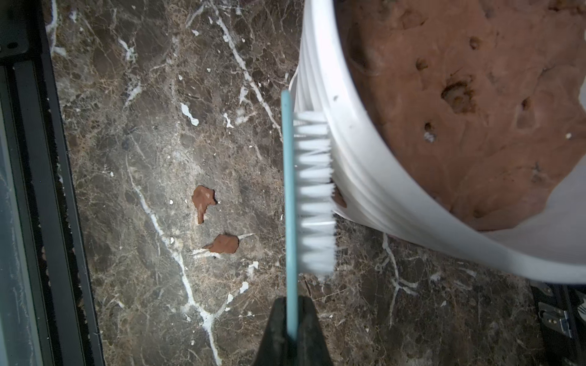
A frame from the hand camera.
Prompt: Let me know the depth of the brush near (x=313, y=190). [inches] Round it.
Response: Roughly 3 inches from the viewpoint.

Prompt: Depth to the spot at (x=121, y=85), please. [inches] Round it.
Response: The spot at (x=121, y=85) sits about 10 inches away.

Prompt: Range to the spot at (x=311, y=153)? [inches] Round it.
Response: Roughly 3 inches.

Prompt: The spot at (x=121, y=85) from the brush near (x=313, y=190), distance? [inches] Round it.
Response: Close to 11 inches.

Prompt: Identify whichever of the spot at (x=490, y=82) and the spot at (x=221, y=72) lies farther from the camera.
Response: The spot at (x=221, y=72), it's more distant.

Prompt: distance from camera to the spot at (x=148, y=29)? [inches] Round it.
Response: Close to 10 inches.

